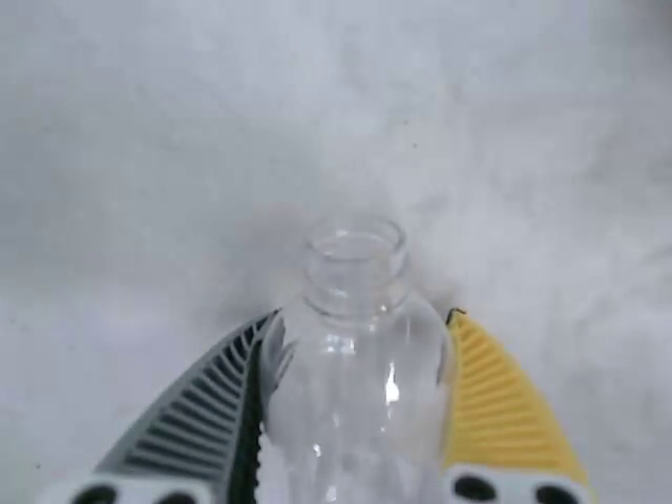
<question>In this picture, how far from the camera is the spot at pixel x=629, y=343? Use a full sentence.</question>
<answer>Along the camera's viewing axis, the spot at pixel x=629, y=343 is 13.5 centimeters out.</answer>
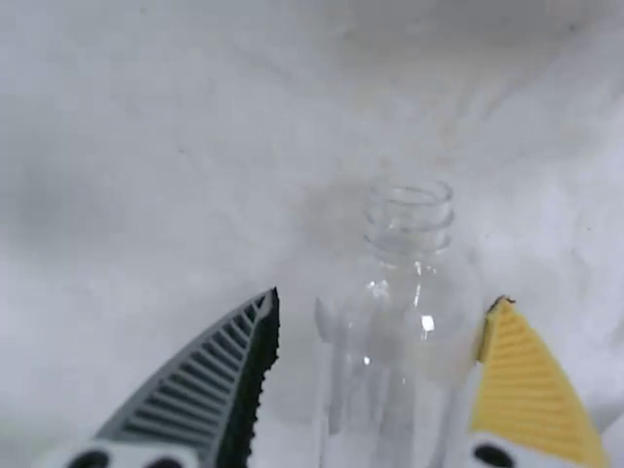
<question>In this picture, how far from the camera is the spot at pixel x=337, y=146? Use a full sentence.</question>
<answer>Along the camera's viewing axis, the spot at pixel x=337, y=146 is 12.1 centimeters out.</answer>
